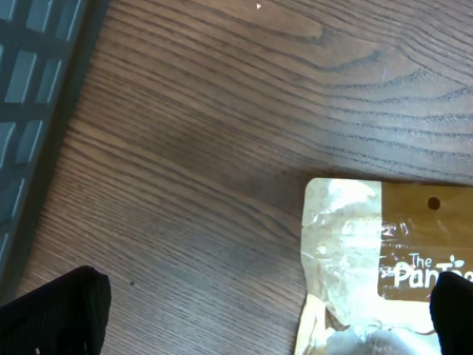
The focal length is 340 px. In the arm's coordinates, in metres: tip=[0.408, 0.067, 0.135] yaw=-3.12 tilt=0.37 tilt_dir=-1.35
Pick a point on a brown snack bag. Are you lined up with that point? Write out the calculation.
Brown snack bag: pixel (392, 233)
Where the gripper would land: (279, 196)
Error right in the picture ≈ 0.065 m
Error up in the picture ≈ -0.011 m
Picture right, in the arm's axes = (cos(yaw), sin(yaw)) = (cos(-3.12), sin(-3.12)) = (-1.000, -0.022)
Picture up, in the arm's axes = (-sin(yaw), cos(yaw)) = (0.022, -1.000)
Move = error right * picture right + error up * picture up = 0.065 * (-1.000, -0.022) + (-0.011) * (0.022, -1.000) = (-0.065, 0.010) m
Goal = tip + move = (0.408, 0.067) + (-0.065, 0.010) = (0.343, 0.077) m
Distance to move = sqrt((-0.065)^2 + 0.010^2) = 0.066 m
Lined up (within 0.02 m)? 0.066 >= 0.02, so no
